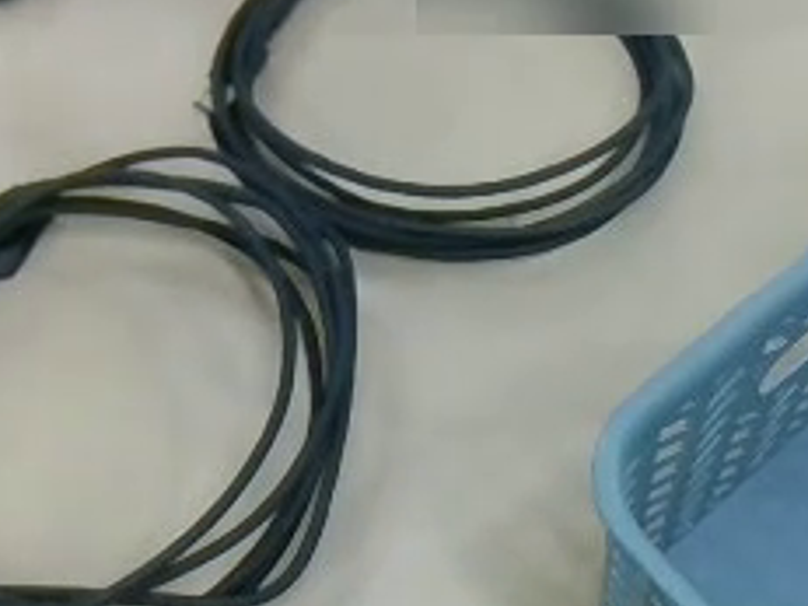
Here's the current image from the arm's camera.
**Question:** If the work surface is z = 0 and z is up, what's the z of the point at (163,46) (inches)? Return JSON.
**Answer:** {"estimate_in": 0.0}

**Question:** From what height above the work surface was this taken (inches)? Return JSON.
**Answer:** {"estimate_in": 14.6}

